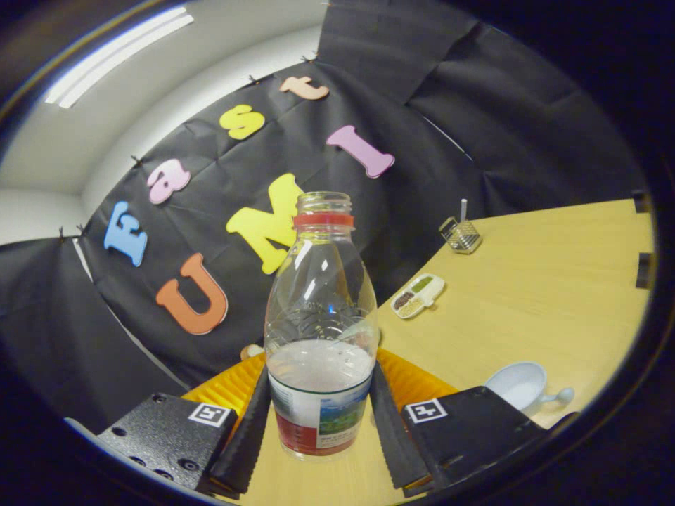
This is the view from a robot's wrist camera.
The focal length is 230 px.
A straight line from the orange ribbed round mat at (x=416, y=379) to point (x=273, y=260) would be 77.7 cm long.
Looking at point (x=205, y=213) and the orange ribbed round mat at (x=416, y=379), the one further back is point (x=205, y=213).
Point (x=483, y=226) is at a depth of 64.1 cm.
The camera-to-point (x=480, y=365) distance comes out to 24.1 cm.
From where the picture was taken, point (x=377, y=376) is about 10.3 cm away.
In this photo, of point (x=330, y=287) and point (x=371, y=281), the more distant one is point (x=371, y=281).
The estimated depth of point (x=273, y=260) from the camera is 82.1 cm.
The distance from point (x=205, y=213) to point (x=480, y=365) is 99.6 cm.
